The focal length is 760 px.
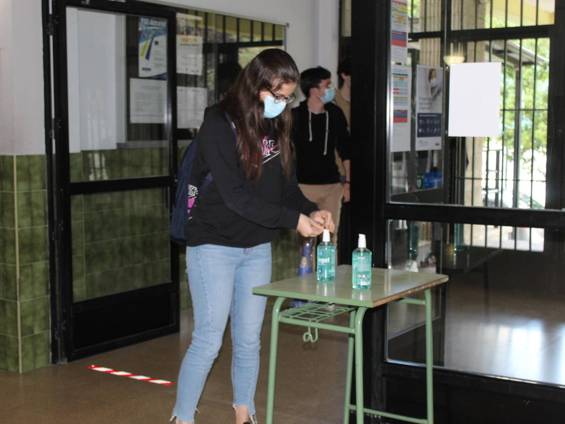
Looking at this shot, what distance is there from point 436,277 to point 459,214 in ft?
1.27

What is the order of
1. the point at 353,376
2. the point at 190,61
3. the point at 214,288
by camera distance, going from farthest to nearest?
the point at 190,61 > the point at 353,376 > the point at 214,288

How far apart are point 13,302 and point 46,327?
0.81 ft

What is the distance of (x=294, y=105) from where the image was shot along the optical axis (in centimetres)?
593

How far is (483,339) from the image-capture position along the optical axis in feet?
10.1

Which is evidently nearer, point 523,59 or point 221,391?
point 523,59

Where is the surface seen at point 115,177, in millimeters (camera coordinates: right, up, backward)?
(-994, 209, -4512)

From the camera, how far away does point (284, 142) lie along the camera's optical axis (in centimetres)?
288

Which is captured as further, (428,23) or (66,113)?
(66,113)

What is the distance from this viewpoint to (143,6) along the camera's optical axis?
4523 millimetres

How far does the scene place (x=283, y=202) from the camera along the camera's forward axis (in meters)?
2.97

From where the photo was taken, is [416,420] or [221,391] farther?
[221,391]

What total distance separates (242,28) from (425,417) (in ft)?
11.0

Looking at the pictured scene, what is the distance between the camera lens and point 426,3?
10.0ft

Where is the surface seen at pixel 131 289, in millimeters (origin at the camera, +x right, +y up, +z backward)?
(-930, -473, -4646)

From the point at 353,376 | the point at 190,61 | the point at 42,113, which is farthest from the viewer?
the point at 190,61

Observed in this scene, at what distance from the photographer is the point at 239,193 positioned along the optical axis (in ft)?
8.59

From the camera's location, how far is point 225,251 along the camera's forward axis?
9.05 ft

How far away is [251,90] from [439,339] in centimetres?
132

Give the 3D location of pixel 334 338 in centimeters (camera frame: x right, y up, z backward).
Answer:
(32, -77, -465)

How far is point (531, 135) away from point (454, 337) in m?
0.88

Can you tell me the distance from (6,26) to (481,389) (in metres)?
2.86

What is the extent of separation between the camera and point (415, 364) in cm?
318
